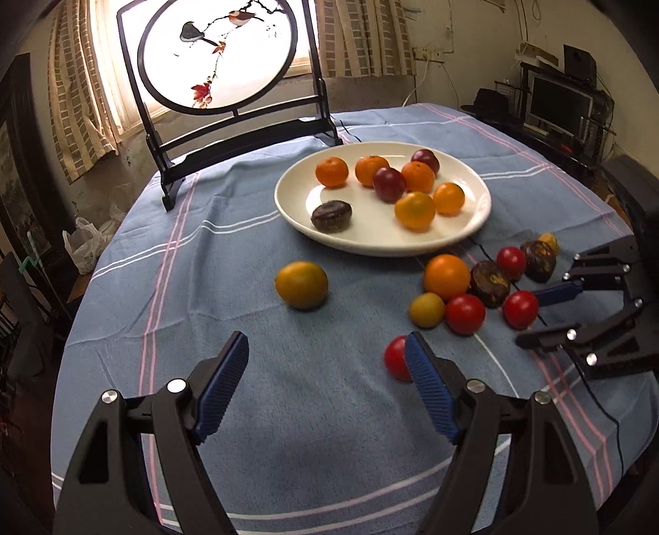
Locate a yellow-orange fruit with one point. Not visible? Then just say N/A. Answer: (302, 285)
Could you check if the spot at pixel (373, 438) is closer to the camera than 10 inches? Answer yes or no. Answer: yes
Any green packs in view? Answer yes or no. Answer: no
From this vantage point, how far off is the spot at pixel (421, 184)? Answer: roughly 10.9 inches
Give a pixel on a red tomato, and its distance along the optical axis in inches. Not visible? Then just say N/A. Answer: (396, 357), 5.7 inches
